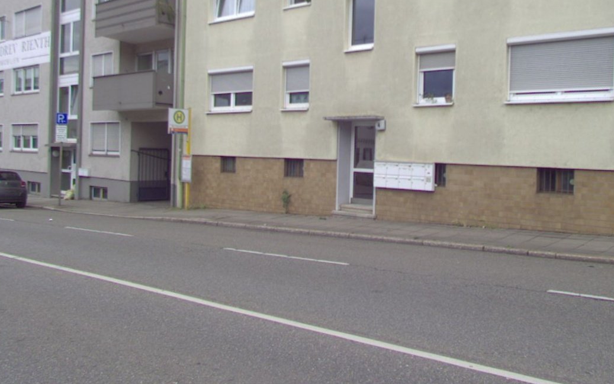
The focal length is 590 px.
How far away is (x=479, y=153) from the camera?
42.9ft

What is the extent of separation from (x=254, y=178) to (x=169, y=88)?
5089mm

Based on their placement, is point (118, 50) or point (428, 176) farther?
point (118, 50)

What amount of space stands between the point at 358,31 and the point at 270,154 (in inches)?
171

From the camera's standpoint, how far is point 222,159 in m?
19.3

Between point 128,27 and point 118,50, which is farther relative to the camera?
point 118,50

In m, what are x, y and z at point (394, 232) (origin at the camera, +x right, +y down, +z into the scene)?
(1.99, 0.88, 13.46)

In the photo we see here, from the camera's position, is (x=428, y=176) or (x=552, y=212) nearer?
(x=552, y=212)

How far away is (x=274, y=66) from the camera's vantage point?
57.0 feet

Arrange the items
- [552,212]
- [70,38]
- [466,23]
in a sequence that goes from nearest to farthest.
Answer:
[552,212] < [466,23] < [70,38]

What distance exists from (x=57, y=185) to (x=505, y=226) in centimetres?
2148

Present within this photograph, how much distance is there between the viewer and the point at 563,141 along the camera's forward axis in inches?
466

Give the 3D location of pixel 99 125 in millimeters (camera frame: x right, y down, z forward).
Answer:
(-8485, -2641, 24474)

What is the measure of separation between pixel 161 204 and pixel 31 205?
5.82m

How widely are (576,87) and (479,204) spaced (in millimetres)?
3203

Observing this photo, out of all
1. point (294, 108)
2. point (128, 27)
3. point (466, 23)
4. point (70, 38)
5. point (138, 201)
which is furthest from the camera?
point (70, 38)

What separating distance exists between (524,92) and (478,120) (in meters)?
1.16

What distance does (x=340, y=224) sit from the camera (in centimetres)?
1482

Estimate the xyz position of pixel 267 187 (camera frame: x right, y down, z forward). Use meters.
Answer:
(-1.16, -0.14, 17.74)

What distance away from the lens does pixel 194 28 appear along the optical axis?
19.9m

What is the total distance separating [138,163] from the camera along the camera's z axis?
2314cm

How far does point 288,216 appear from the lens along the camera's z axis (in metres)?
17.2

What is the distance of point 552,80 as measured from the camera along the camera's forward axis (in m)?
12.0
